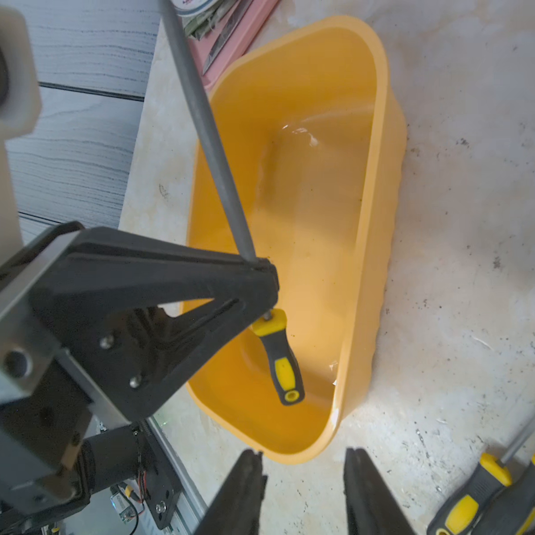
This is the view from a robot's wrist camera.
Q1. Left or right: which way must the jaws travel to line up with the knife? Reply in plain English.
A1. Should be left.

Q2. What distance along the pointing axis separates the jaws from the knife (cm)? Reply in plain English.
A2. The knife is 34.2 centimetres ahead.

